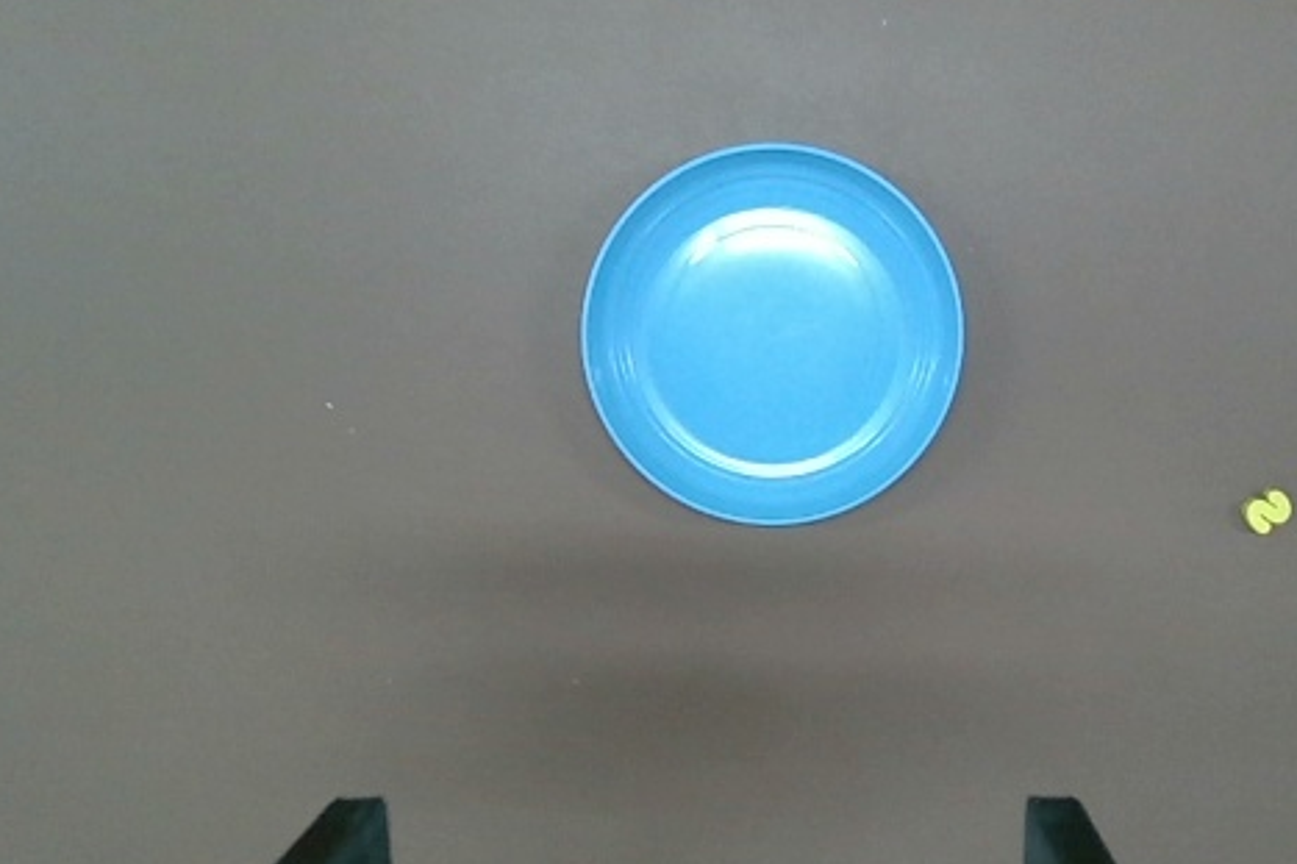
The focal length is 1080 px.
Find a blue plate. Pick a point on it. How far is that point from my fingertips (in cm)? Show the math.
Where the fingertips would meet: at (710, 822), depth ~ 16.4 cm
Blue plate: at (773, 298), depth ~ 57.3 cm
Ahead = object depth - fingertip depth = 57.3 - 16.4 = 40.9 cm
Right of the fingertips ~ 0.8 cm
Down from the fingertips ~ -12.4 cm
Distance = sqrt(ahead**2 + right**2 + down**2) = sqrt(40.9**2 + 0.8**2 + (-12.4)**2) = 42.7 cm
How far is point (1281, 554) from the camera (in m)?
0.604
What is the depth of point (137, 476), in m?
0.581
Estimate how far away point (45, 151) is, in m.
0.560
